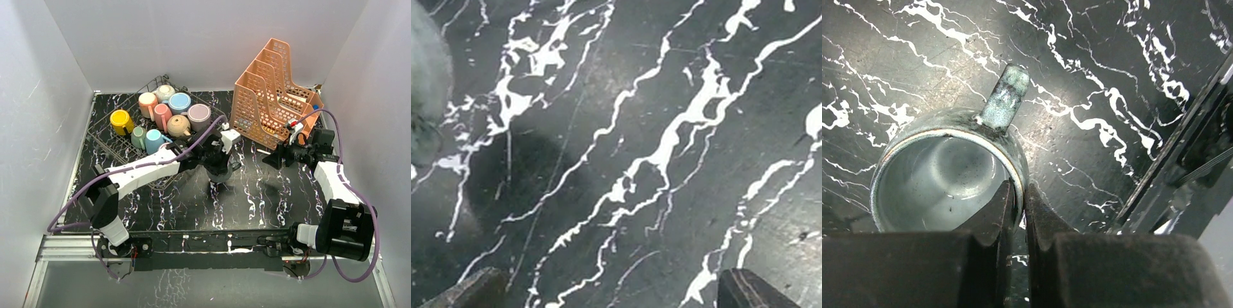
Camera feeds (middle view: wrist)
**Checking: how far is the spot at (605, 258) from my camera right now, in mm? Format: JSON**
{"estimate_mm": 285}

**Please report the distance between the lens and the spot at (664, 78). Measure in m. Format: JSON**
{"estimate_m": 0.306}

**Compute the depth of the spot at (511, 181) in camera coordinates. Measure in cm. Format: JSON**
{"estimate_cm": 32.1}

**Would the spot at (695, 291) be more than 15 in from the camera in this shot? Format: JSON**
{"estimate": false}

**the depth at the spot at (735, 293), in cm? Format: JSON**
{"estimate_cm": 12.8}

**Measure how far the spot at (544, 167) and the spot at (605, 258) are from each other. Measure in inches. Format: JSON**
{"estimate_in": 2.6}

